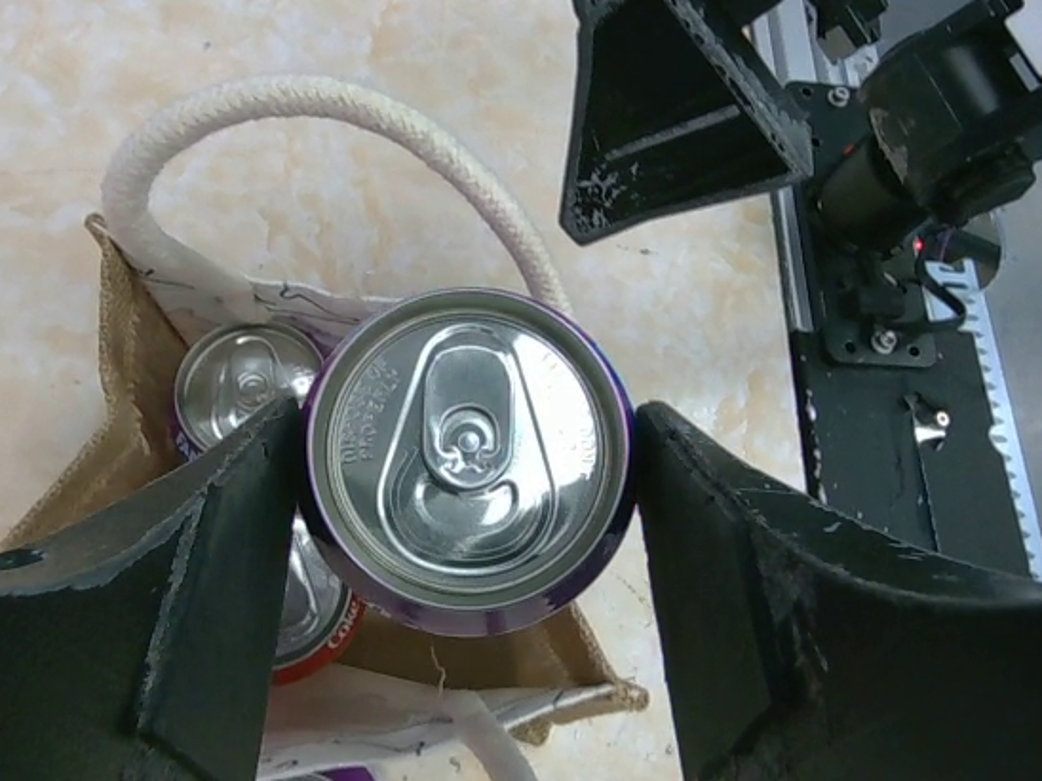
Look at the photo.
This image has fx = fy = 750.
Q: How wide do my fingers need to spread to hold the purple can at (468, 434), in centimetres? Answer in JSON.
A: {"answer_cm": 5.5}
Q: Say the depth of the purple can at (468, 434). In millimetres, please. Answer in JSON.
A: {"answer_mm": 128}
